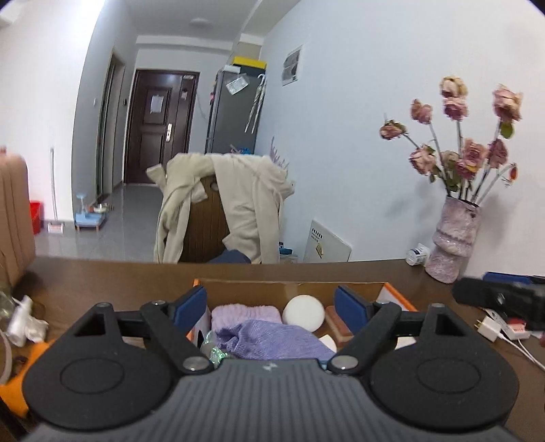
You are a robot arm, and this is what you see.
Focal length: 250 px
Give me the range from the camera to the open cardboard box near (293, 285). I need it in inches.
15.0 in
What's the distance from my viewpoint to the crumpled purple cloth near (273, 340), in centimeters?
25.8 cm
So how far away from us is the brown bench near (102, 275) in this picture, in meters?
0.404 m
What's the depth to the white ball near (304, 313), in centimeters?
34.6 cm
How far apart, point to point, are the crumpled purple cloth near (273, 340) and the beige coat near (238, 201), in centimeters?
79.9 cm
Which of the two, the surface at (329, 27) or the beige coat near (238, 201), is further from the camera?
The surface at (329, 27)
